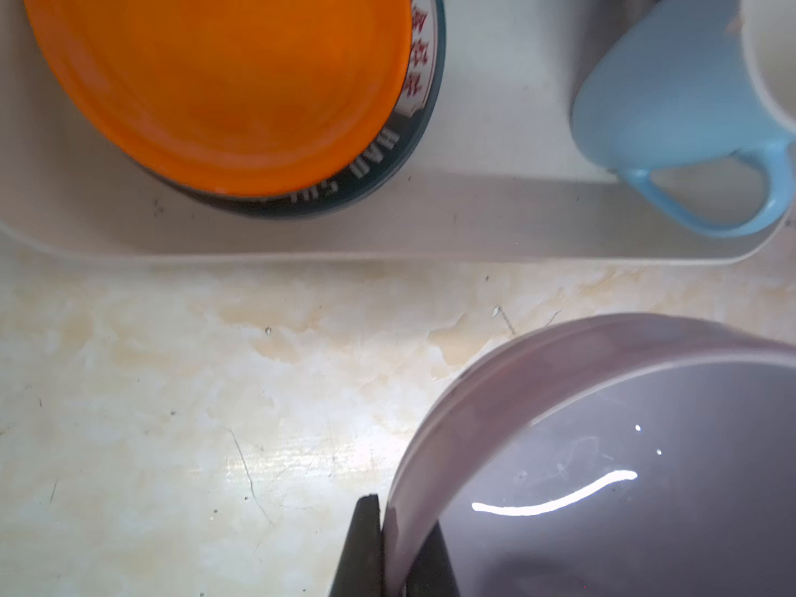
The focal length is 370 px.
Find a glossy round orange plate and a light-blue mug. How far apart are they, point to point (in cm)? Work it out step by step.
Glossy round orange plate: at (242, 94), depth ~ 16.7 cm
Light-blue mug: at (729, 76), depth ~ 14.5 cm
Difference in the image plane ~ 20.2 cm
Depth difference = 16.7 - 14.5 = 2.2 cm
Straight-line distance = sqrt(difference in the image plane**2 + depth difference**2) = sqrt(20.2**2 + 2.2**2) = 20.3 cm
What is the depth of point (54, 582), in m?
0.20
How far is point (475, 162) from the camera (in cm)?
22.6
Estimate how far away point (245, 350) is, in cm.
20.9
